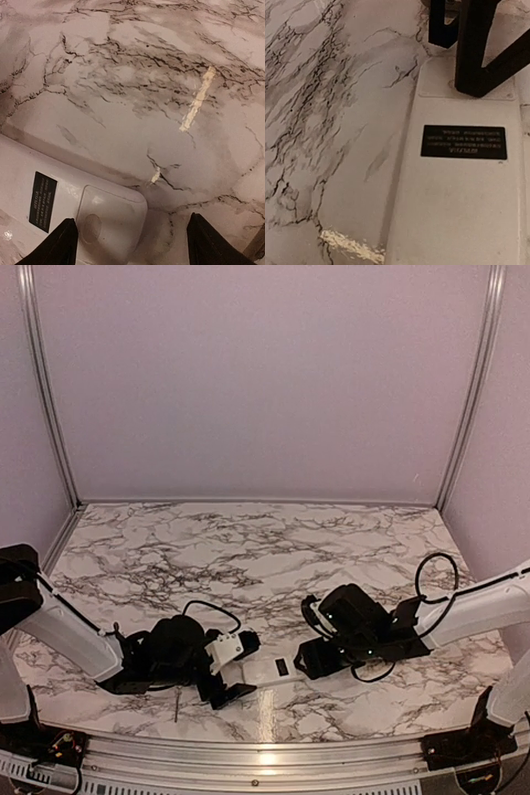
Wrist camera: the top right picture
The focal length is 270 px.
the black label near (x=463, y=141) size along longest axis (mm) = 37
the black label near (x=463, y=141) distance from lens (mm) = 115
